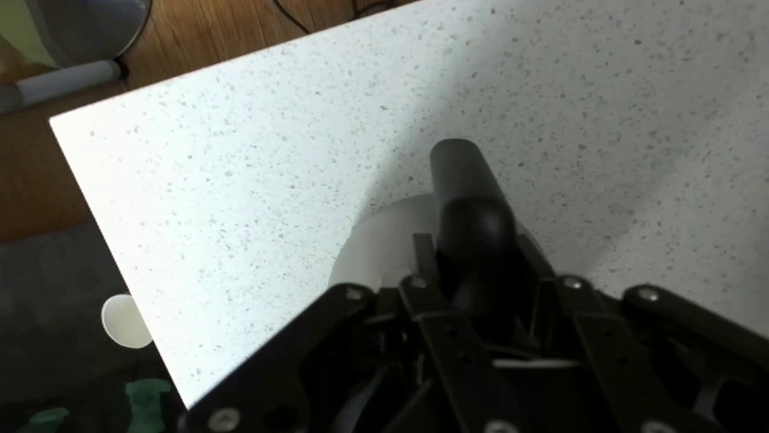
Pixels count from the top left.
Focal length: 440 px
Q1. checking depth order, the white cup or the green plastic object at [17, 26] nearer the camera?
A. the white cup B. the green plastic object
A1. A. the white cup

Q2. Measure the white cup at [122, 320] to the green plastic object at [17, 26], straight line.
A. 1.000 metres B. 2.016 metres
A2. A. 1.000 metres

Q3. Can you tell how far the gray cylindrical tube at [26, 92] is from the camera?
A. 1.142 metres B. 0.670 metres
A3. A. 1.142 metres

